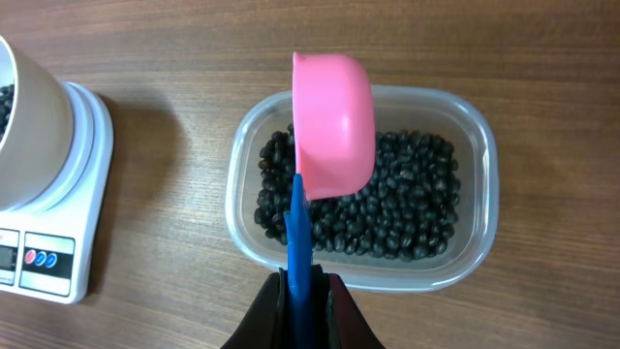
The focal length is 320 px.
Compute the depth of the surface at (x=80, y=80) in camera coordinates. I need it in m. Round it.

~0.36 m

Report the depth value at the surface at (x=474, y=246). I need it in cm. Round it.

~17 cm

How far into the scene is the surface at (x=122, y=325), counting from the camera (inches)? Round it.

~11 in

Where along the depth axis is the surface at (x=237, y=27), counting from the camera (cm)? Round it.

~32 cm

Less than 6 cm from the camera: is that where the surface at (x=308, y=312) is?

No

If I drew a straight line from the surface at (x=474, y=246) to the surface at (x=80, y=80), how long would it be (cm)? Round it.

~43 cm

